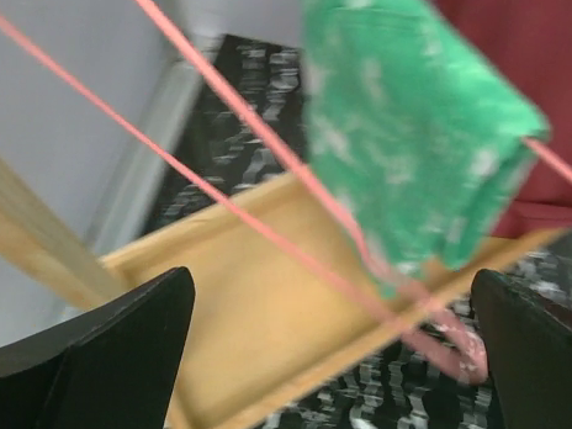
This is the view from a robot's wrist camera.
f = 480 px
lateral correction for the wooden base board near <274, 333> (centimeters; count right as positive) = -8
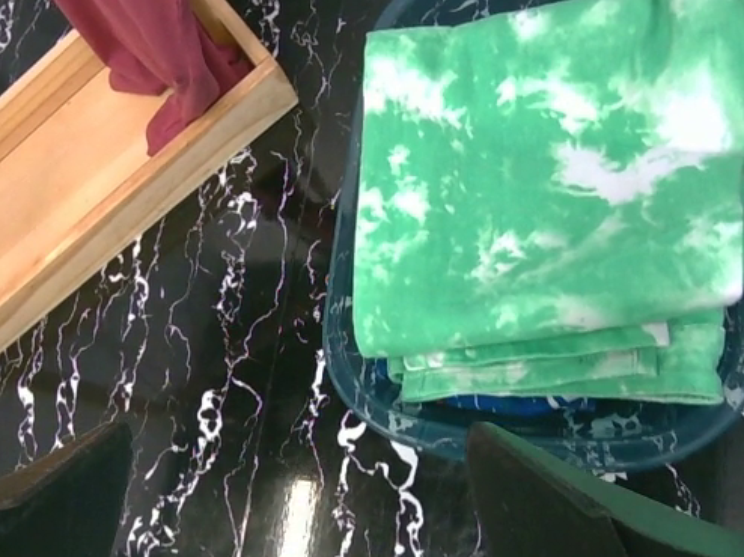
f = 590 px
lateral correction for the blue basket near <624, 435> (centimeters; positive means right) = 18
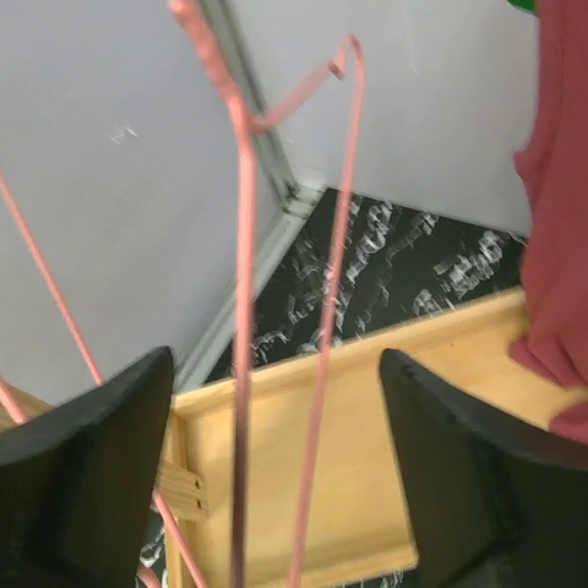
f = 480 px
lateral correction for the wooden base board near <358, 532> (centimeters; positive means right) = 8
